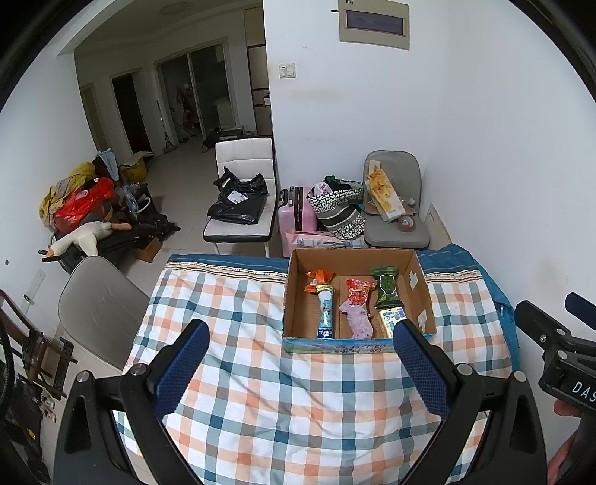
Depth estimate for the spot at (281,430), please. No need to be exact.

About 39 cm

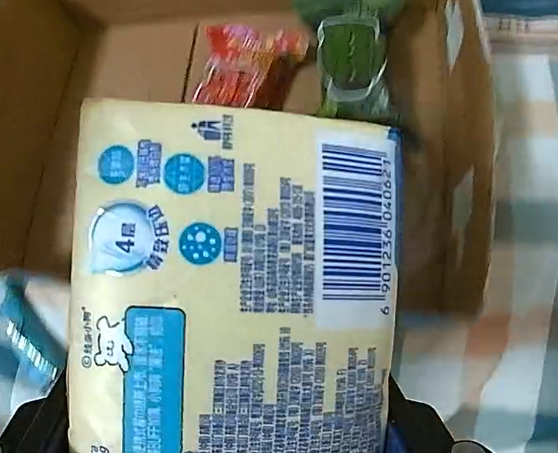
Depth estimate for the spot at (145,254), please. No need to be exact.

About 8 cm

